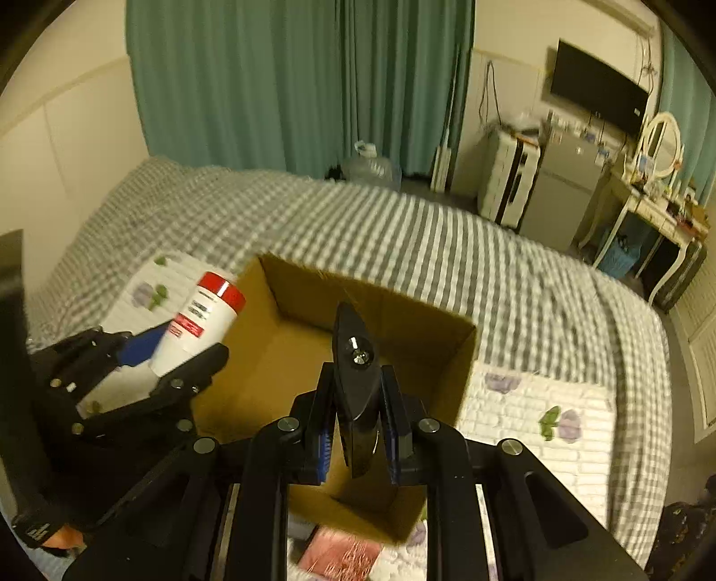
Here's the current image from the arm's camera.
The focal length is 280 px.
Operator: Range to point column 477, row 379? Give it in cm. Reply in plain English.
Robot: I'd estimate 29.0 cm.
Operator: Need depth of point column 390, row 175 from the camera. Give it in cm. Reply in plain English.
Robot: Its depth is about 147.5 cm.
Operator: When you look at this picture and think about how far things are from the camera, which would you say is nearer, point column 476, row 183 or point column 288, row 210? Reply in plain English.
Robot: Point column 288, row 210 is in front.
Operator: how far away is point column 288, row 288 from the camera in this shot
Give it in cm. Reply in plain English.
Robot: About 28.1 cm from the camera.
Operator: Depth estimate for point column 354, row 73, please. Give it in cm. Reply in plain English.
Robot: It's 154.6 cm away.
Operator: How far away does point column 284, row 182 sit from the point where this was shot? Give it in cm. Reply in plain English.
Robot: It's roughly 52.6 cm from the lens.
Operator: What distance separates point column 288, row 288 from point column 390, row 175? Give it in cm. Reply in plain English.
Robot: It comes to 141.2 cm.
